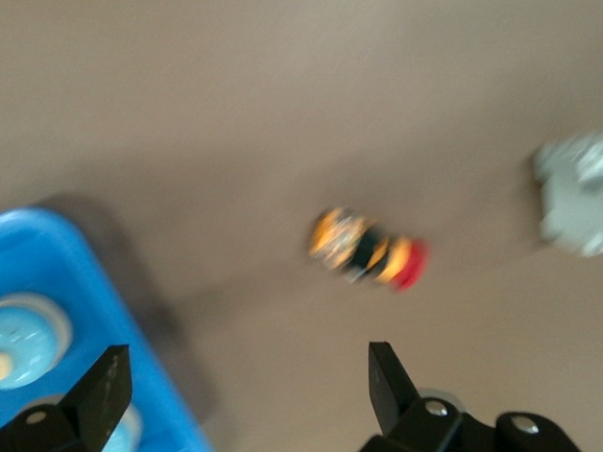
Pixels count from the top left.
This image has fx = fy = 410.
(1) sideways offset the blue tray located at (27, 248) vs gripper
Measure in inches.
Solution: left 6.5
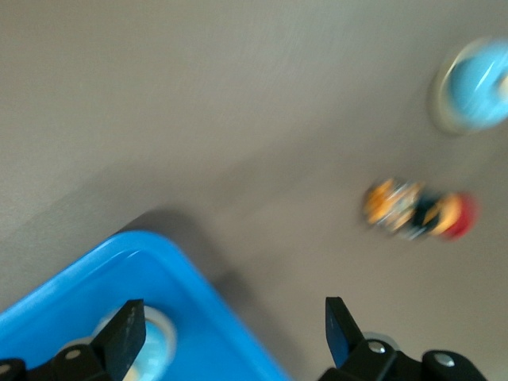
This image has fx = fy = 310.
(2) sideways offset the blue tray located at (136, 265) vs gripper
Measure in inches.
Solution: left 3.4
